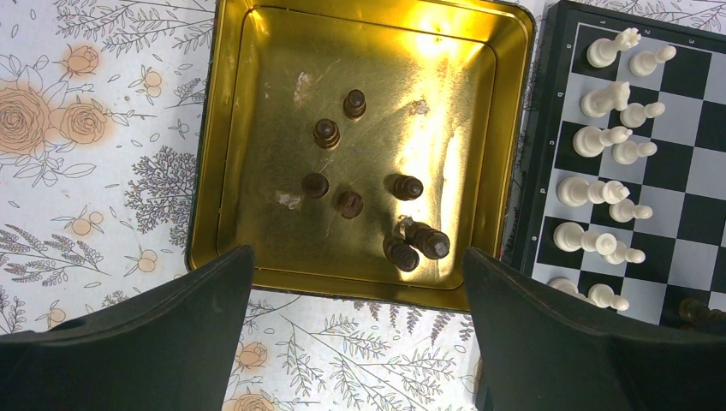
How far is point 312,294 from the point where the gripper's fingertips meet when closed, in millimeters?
62

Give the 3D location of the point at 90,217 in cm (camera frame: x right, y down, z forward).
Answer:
(-17.8, 0.5, 23.5)

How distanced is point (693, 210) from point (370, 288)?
0.737 feet

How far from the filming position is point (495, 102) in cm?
23.6

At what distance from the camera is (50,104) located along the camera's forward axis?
0.758 ft

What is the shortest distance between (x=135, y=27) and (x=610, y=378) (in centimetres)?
29.2

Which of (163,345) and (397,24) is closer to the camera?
(163,345)

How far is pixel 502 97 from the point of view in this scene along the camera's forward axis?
22.5 cm

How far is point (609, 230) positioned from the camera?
24.2 cm

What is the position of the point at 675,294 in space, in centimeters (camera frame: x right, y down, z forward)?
(21.2, 5.8, 24.8)

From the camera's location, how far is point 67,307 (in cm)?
23.7

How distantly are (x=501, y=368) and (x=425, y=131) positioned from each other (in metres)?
0.17

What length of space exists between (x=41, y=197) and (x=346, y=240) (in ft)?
0.65

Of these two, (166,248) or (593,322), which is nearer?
(593,322)

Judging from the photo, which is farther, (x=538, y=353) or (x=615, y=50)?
(x=615, y=50)

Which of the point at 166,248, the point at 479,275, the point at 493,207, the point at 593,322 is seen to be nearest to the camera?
the point at 593,322

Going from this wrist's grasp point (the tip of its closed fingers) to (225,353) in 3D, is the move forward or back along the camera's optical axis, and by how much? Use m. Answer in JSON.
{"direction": "back", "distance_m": 0.032}

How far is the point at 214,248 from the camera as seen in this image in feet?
0.70

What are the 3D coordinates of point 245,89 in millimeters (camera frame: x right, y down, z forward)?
(-76, -76, 233)

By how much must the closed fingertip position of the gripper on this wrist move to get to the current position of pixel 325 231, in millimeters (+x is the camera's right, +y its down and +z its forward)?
(-23, -4, 93)

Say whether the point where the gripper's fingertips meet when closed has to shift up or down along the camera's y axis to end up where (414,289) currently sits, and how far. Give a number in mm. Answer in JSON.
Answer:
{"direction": "down", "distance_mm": 34}

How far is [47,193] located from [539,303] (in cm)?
28.7

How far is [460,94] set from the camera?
244 mm

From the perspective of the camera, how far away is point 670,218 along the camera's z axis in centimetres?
24.5

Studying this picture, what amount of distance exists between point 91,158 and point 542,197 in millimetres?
292

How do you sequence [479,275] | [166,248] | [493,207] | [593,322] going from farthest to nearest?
[166,248]
[493,207]
[479,275]
[593,322]

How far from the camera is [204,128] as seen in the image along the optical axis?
7.26 inches
